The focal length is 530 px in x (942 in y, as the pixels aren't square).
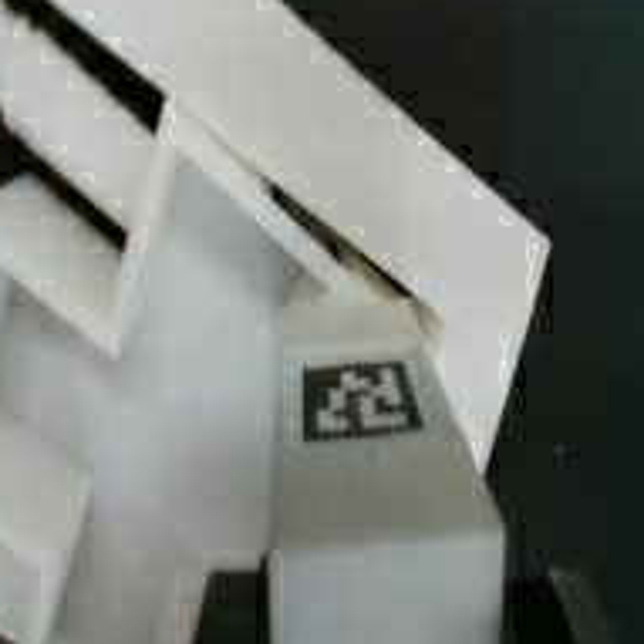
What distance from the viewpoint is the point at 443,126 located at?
15.2 centimetres

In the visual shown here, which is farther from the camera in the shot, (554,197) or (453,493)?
(554,197)

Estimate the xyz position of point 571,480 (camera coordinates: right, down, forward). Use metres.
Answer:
(0.082, 0.029, 0.172)

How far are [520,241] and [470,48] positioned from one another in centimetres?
3.9

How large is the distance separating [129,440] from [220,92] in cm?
6.9

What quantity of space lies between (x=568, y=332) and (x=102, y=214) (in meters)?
0.14

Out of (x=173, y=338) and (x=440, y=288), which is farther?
(x=173, y=338)

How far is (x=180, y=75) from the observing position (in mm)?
118

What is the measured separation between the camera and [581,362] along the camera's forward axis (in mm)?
167

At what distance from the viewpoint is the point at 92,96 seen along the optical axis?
12.8 cm

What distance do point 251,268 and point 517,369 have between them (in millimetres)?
84

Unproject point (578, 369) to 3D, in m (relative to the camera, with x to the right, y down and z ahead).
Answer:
(0.081, 0.008, 0.167)

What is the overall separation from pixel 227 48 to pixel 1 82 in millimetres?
54

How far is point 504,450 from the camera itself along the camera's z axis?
0.553 feet

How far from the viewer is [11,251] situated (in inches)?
4.88

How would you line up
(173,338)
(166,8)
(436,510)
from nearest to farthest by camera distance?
(436,510)
(166,8)
(173,338)

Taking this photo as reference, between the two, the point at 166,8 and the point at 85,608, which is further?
the point at 85,608

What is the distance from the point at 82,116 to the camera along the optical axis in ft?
0.42

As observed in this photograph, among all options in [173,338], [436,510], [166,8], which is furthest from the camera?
[173,338]

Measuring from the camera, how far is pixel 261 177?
0.406ft

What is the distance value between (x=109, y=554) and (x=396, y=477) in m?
0.12

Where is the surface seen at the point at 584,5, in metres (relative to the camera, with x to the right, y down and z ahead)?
(0.075, -0.051, 0.151)

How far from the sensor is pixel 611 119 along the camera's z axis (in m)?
0.16
